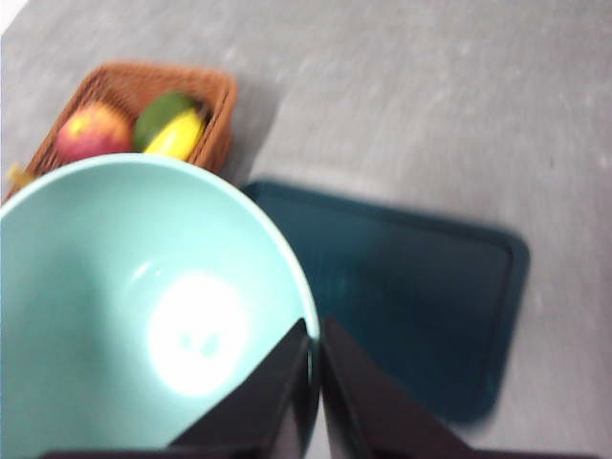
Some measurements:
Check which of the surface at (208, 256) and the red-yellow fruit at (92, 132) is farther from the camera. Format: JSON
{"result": "red-yellow fruit at (92, 132)"}

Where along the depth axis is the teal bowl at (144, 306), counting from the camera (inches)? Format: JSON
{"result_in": 6.5}

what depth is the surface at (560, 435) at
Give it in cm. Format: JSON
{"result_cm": 28.6}

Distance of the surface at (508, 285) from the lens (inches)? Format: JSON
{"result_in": 12.9}

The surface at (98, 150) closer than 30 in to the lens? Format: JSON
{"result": true}

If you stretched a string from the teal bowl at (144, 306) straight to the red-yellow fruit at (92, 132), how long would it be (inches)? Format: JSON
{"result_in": 12.1}

